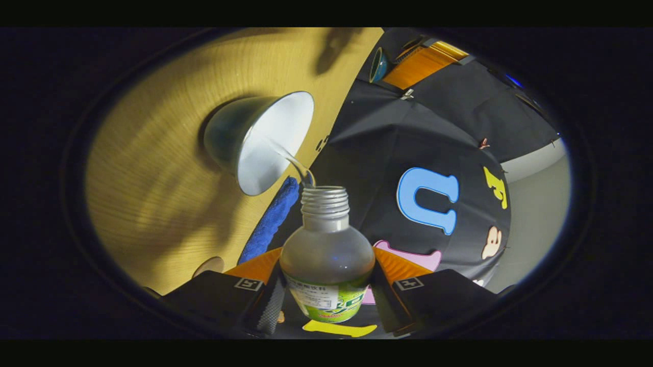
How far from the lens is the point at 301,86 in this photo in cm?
18.8

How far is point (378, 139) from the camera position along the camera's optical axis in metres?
0.574

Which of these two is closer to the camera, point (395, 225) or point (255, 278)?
point (255, 278)

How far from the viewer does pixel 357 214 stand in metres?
0.547

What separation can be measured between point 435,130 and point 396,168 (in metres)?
0.252

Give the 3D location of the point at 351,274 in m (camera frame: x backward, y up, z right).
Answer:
(-0.080, -0.057, 0.014)

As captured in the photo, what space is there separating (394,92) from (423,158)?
336 millimetres

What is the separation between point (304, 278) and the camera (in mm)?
80

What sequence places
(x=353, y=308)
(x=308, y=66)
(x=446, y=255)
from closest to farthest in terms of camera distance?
(x=353, y=308), (x=308, y=66), (x=446, y=255)

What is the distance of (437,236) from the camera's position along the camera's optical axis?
481 millimetres

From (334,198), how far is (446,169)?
632 millimetres

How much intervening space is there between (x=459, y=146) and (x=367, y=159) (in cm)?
41.0

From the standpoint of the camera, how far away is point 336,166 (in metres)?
0.632

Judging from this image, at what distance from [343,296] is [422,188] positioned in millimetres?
569

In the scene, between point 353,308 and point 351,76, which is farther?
point 351,76

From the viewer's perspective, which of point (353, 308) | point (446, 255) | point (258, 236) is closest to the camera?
point (353, 308)

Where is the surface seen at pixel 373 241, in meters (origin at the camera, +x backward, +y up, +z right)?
(-0.498, -0.203, 0.154)

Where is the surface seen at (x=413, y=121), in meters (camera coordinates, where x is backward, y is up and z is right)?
(-0.519, 0.295, 0.337)

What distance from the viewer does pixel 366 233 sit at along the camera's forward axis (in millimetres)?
512

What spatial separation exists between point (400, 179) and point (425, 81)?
1.700 feet

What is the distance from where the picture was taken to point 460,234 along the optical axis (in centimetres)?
48.4

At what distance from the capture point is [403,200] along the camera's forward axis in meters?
0.530

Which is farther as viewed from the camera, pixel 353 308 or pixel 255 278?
pixel 353 308
